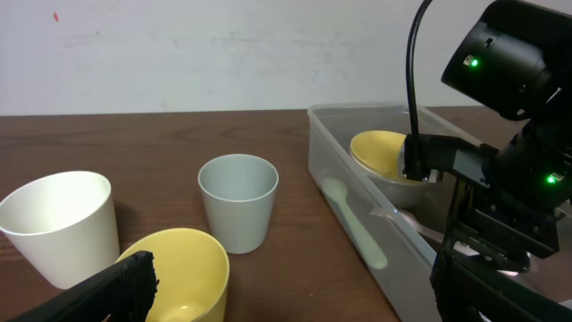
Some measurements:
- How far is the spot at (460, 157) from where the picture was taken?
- 0.235 meters
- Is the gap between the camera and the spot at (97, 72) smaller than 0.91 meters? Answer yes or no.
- yes
